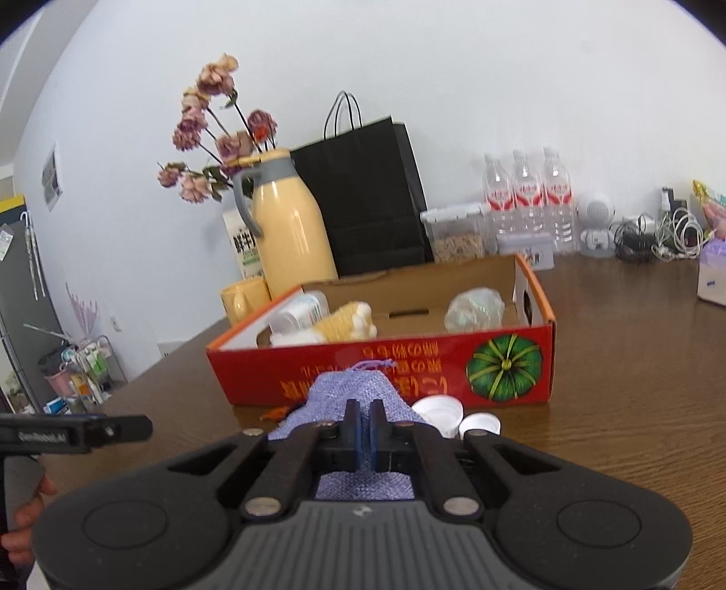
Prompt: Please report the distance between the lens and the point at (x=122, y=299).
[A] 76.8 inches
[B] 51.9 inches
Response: [B] 51.9 inches

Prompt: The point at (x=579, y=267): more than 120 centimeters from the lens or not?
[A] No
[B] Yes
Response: [A] No

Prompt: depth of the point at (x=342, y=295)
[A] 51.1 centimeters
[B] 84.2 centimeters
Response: [A] 51.1 centimeters

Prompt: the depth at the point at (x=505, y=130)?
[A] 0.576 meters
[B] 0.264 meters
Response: [A] 0.576 meters

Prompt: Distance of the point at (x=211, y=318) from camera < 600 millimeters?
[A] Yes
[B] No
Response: [B] No

